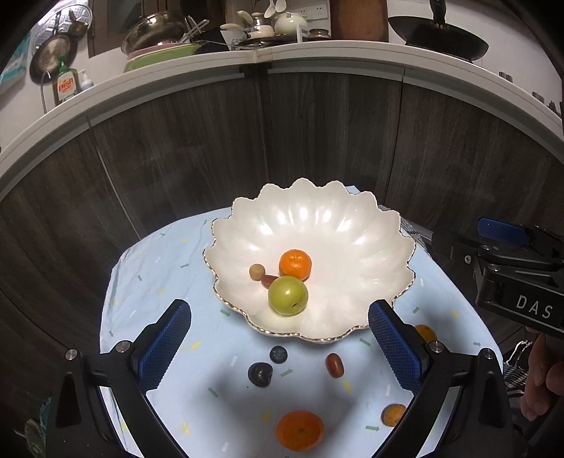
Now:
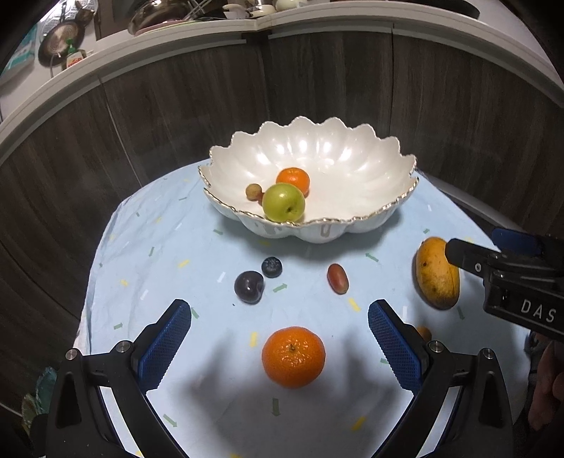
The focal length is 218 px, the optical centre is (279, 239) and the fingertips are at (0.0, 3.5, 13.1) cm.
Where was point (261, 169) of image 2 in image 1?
[263, 240]
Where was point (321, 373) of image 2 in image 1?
[321, 437]
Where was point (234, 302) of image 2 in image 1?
[247, 384]
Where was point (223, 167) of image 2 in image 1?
[225, 242]
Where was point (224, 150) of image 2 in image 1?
[225, 222]
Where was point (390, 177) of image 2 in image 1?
[389, 255]
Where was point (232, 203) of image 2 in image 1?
[237, 289]
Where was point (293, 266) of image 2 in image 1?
[297, 353]
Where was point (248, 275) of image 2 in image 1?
[260, 366]
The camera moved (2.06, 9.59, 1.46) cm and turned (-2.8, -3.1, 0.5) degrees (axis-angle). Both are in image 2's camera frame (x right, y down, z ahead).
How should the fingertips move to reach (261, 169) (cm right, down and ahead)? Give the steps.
In image 1: (263, 240)
Lens distortion: small
With the camera's turn undone = (263, 240) rotated by (2.8, 3.1, -0.5) degrees = (275, 229)
Disparity in y = 229 - 169 = 60 px
Pixels from centre = 229 - 239 = -10 px
Depth = (focal length * move down - pixels from centre * move ahead) / disparity = (218 * 9.59 - (-10) * 1.46) / 60 = (2090.62 - (-14.6)) / 60 = 2105.22 / 60 = 35.1 cm
Right of the camera ~ -2.9 cm
Down from the camera ~ -11.7 cm
From the fingertips = (right, down, depth) - fingertips = (-2.9, -11.7, 35.1) - (0.0, 3.5, 13.1) = (-2.9, -15.2, 22.0) cm
Between the fingers? no
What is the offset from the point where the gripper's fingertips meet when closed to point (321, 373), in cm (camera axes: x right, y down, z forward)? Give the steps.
In image 1: (321, 437)
Lens distortion: too large to triangulate
Depth ~ 14.6 cm
Right of the camera ~ 3.3 cm
Down from the camera ~ 10.6 cm
From the fingertips = (right, down, depth) - fingertips = (3.3, 10.6, 14.6) - (0.0, 3.5, 13.1) = (3.3, 7.1, 1.5) cm
Between the fingers? no
